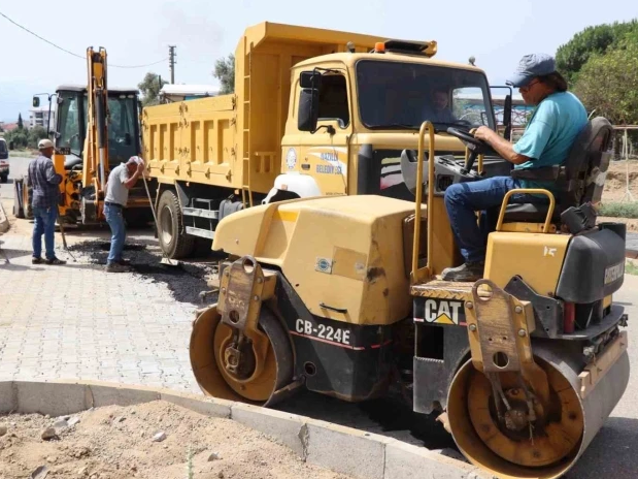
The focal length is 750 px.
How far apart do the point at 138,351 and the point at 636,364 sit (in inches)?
168

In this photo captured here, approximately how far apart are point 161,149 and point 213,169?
2.55m

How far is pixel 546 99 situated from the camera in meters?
4.14

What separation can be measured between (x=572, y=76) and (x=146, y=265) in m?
43.7

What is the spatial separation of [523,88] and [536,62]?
0.59 feet

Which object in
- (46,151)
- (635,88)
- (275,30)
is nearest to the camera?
(275,30)

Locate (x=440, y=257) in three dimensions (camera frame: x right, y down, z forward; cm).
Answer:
(75, 11, 460)

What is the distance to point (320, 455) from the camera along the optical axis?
4.06 metres

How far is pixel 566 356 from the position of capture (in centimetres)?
391

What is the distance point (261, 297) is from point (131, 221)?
11509 mm

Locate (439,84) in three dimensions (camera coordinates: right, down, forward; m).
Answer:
(1.23, -1.59, 7.65)

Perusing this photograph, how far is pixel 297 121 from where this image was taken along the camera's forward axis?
309 inches

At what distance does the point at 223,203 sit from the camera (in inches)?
389

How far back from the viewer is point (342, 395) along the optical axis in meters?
4.62

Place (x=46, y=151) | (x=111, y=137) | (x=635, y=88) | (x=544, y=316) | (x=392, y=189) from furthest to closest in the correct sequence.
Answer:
(x=635, y=88)
(x=111, y=137)
(x=46, y=151)
(x=392, y=189)
(x=544, y=316)

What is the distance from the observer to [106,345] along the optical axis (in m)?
6.59

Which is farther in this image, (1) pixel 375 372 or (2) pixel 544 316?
(1) pixel 375 372

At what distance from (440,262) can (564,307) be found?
94cm

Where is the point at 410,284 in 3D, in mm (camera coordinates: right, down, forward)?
(552, 270, 4498)

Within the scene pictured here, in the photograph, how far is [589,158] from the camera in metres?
4.07

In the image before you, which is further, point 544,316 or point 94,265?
point 94,265

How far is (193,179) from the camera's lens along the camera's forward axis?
35.4 feet

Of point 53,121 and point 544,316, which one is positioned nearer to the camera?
point 544,316
